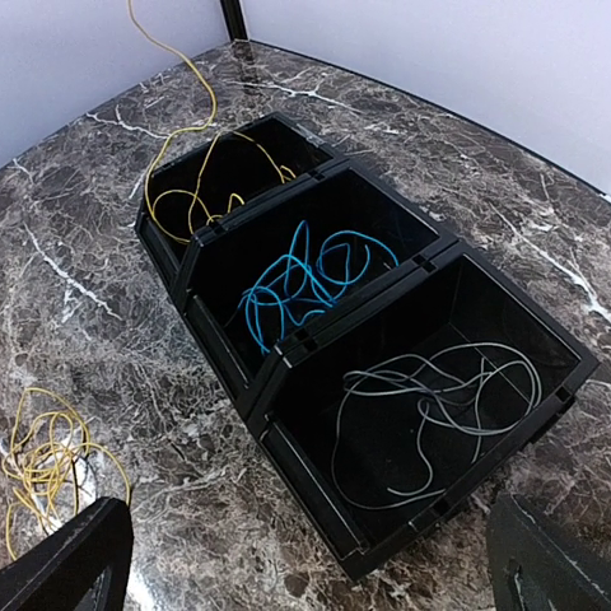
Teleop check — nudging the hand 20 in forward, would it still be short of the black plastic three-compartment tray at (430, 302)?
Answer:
no
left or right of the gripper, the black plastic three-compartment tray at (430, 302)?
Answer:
right
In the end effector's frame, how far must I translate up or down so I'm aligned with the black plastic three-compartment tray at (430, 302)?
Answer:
down 1.2 in
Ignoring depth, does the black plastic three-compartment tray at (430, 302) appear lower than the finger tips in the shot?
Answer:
no
